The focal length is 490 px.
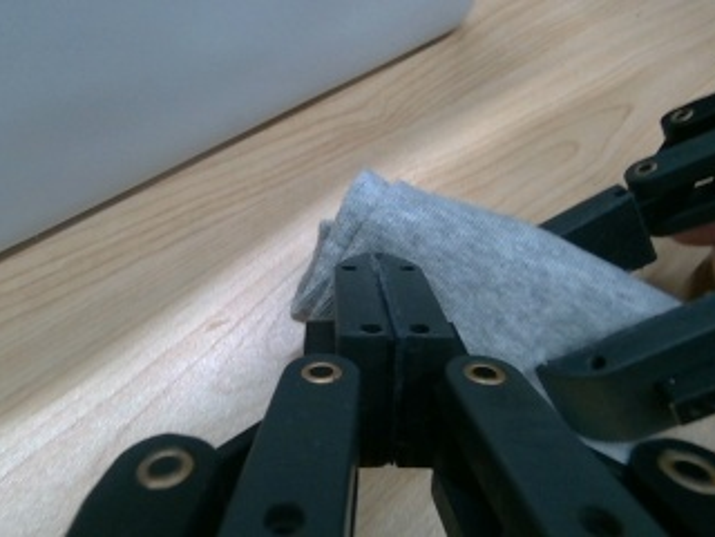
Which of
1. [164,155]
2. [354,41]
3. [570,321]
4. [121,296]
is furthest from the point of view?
[354,41]

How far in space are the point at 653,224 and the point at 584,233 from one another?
0.017 m

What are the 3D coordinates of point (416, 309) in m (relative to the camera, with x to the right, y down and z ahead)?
(0.009, 0.007, 0.078)

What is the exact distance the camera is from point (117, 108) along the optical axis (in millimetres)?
124

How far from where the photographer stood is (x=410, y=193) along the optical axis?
10.2 cm

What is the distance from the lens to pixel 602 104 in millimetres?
226

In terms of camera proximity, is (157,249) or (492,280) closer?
(492,280)

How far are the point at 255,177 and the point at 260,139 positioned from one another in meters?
0.020

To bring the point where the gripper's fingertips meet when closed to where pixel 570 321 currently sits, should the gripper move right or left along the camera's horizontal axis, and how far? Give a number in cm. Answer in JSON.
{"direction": "right", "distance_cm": 3.8}

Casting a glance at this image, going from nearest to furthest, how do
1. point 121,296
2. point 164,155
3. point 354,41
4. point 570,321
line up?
point 570,321 < point 121,296 < point 164,155 < point 354,41

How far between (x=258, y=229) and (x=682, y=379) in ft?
0.362

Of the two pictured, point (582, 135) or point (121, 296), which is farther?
point (582, 135)

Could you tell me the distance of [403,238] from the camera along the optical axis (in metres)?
0.099

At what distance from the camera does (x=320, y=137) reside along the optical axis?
0.180m

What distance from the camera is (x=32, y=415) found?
0.340 feet

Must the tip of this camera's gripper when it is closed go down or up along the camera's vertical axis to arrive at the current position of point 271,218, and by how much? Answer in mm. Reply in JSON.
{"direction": "up", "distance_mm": 23}

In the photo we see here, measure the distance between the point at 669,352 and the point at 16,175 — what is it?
0.471ft

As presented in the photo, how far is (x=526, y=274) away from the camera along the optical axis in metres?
0.096

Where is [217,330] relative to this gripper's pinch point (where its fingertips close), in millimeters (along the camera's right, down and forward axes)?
(-39, 8, 11)

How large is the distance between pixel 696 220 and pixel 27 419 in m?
0.161

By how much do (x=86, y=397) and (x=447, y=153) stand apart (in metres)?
0.144

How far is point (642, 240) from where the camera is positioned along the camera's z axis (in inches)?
4.94

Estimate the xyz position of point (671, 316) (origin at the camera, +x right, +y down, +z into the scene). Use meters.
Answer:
(0.054, 0.008, 0.088)

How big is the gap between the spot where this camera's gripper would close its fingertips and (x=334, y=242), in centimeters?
1.8

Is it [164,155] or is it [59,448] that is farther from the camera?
[164,155]

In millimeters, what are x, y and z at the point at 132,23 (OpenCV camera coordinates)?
(-54, -59, 112)

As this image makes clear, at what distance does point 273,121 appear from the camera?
0.181 meters
